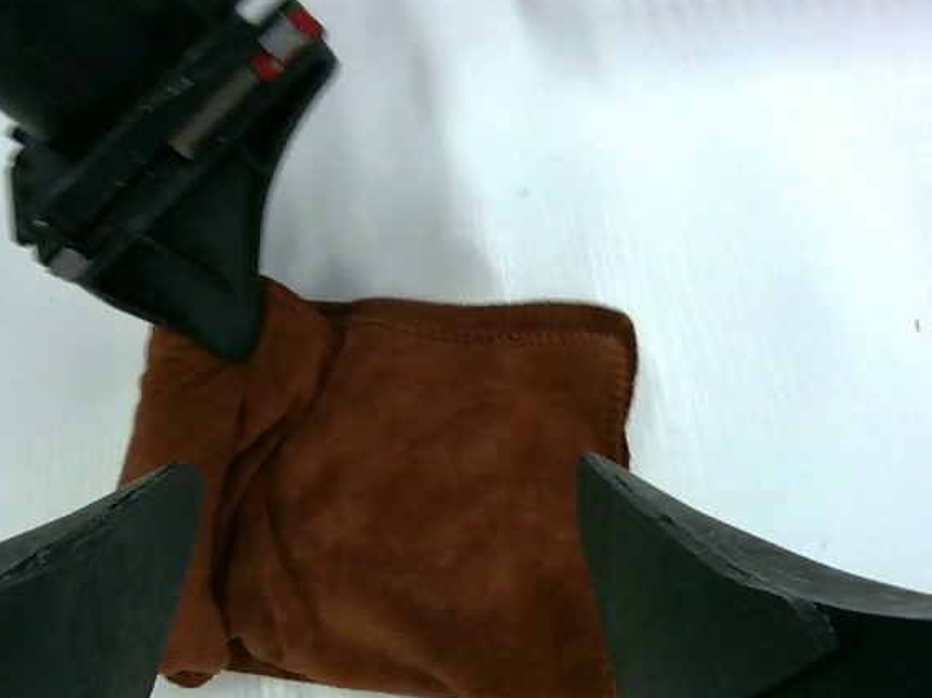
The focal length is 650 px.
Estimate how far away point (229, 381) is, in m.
0.247
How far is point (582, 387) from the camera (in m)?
0.256
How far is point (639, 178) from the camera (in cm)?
28.6
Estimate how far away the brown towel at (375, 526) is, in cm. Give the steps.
Real span ≈ 15.0 cm
Edges: (363, 688), (392, 301)
Apparent span = sqrt((392 - 363)^2 + (688 - 301)^2) = 388 px
Distance from the camera = focal length * real span / apparent span = 650 * 15.0 / 388 = 25.1 cm
